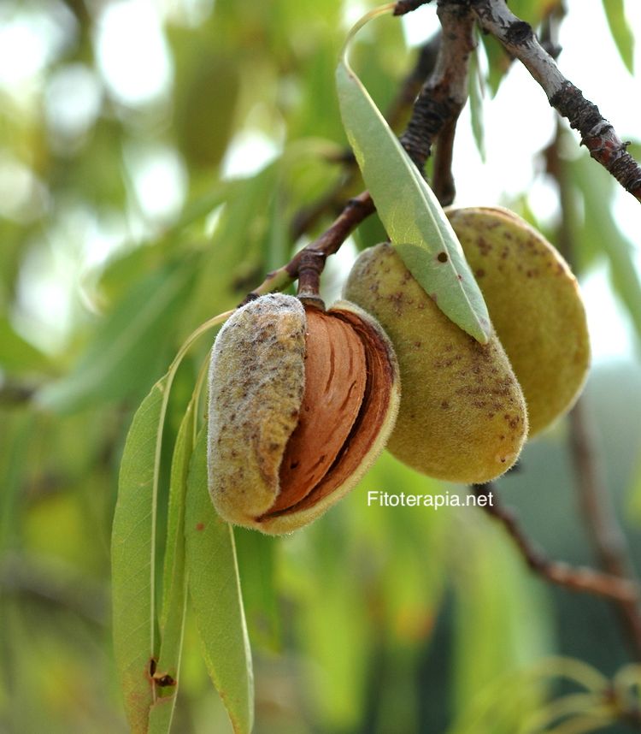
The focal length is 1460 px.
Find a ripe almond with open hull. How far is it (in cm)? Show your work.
Location: (295, 410)
Opposite edges: (255, 528), (339, 302)
Size in pixels = √((339 − 255)² + (528 − 302)²) = 241 px
Real size ≈ 3.5 cm
Depth = focal length × real size ÷ size in pixels = 1460 × 3.5 ÷ 241 = 21.2 cm
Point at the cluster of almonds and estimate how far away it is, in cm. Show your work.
Location: (361, 367)
Opposite edges: (208, 457), (579, 298)
Size in pixels = √((579 − 208)² + (457 − 298)²) = 404 px
Real size ≈ 6.1 cm
Depth = focal length × real size ÷ size in pixels = 1460 × 6.1 ÷ 404 = 22.0 cm
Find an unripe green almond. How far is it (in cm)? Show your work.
Location: (442, 379)
Opposite edges: (368, 249), (495, 476)
Size in pixels = √((495 − 368)² + (476 − 249)²) = 260 px
Real size ≈ 4.0 cm
Depth = focal length × real size ÷ size in pixels = 1460 × 4.0 ÷ 260 = 22.5 cm
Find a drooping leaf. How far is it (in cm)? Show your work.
Location: (410, 210)
Opposite edges: (336, 72), (482, 341)
Size in pixels = √((482 − 336)² + (341 − 72)²) = 306 px
Real size ≈ 4.7 cm
Depth = focal length × real size ÷ size in pixels = 1460 × 4.7 ÷ 306 = 22.4 cm
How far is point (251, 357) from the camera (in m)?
0.212
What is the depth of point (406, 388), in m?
0.225
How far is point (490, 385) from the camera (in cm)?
22.1
